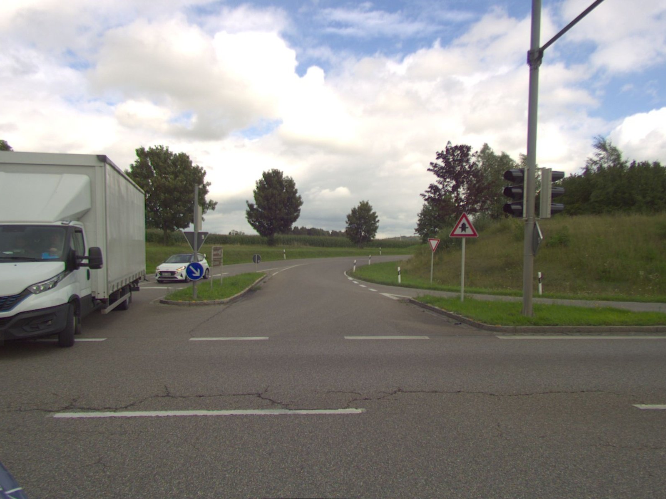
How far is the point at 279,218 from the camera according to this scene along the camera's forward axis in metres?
56.6

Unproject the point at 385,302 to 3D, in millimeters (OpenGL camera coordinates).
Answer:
(1791, -1793, -14405)

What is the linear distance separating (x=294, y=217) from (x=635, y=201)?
37.8m

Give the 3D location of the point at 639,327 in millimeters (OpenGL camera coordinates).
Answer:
(6324, -1580, -8987)

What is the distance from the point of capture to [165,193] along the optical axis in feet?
135

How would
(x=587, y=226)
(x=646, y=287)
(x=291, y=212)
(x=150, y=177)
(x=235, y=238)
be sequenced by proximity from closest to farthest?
(x=646, y=287), (x=587, y=226), (x=150, y=177), (x=291, y=212), (x=235, y=238)

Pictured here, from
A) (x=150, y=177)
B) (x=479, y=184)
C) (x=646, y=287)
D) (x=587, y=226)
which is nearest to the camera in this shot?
(x=646, y=287)

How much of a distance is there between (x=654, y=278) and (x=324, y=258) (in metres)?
36.5

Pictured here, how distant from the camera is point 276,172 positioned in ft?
189

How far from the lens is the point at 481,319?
953 cm

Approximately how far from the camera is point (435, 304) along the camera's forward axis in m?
13.0

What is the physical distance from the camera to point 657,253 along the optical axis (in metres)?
22.0

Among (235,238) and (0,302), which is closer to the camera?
(0,302)

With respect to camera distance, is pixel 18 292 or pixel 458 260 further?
pixel 458 260

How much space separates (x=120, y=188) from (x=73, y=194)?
1.81m

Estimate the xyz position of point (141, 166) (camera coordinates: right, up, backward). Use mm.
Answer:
(-19533, 8244, -41315)

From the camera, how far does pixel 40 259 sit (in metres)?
6.69

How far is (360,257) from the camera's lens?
57532 millimetres

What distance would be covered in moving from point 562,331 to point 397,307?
198 inches

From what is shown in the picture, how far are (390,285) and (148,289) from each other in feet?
44.2

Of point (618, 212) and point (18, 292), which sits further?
point (618, 212)

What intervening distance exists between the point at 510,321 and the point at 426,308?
13.0 feet

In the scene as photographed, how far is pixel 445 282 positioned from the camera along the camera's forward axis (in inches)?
1041
